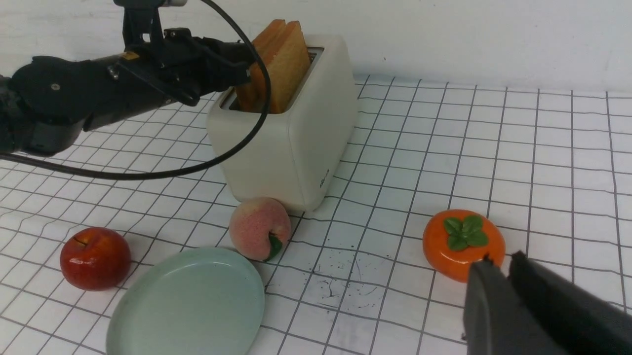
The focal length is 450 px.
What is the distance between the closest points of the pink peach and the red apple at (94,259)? 13.9 centimeters
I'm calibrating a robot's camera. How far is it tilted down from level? 44°
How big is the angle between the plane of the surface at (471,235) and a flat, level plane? 8°
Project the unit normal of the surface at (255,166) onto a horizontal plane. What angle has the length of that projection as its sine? 86°
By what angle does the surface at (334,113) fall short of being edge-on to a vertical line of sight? 2°
